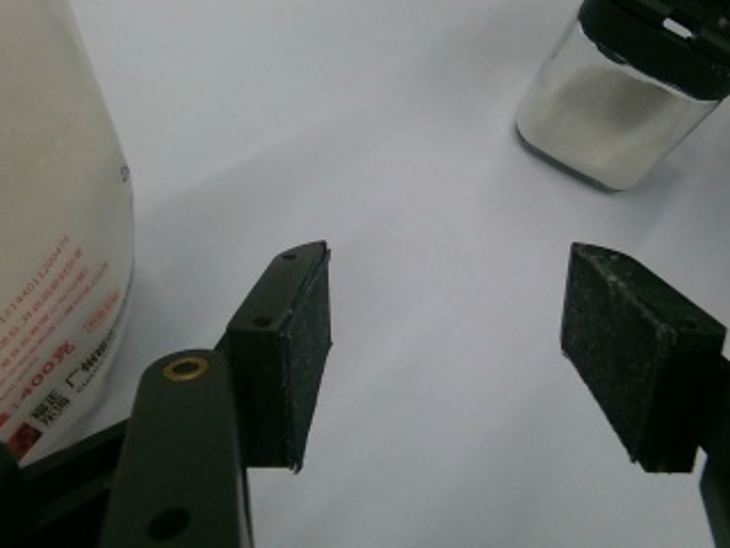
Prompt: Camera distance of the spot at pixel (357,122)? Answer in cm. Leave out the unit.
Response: 24

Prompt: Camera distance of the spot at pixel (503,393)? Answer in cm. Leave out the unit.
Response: 19

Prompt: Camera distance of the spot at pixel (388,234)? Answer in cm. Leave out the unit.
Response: 21

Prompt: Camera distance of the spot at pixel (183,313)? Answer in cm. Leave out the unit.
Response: 18

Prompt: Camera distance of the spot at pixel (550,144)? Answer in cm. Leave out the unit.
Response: 24

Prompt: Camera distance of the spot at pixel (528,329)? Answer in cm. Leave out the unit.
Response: 20

